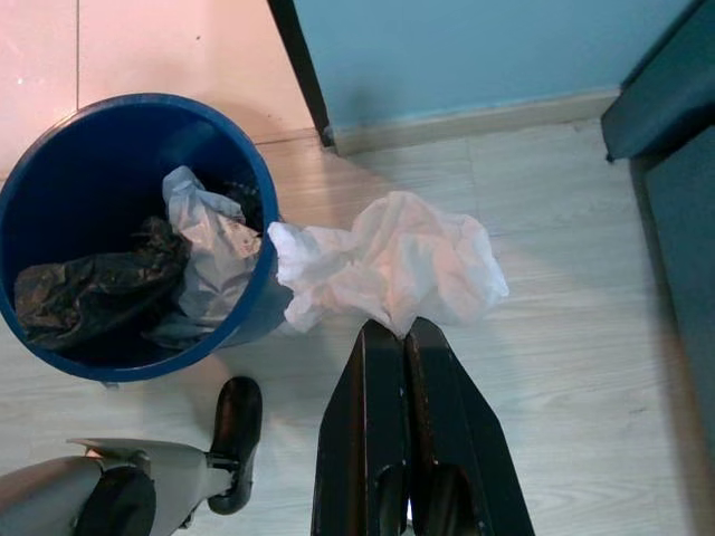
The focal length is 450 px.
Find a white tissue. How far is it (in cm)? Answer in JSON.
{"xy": [410, 261], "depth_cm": 10.2}
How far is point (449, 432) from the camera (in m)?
0.067
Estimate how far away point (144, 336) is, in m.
0.532
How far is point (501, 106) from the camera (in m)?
0.657
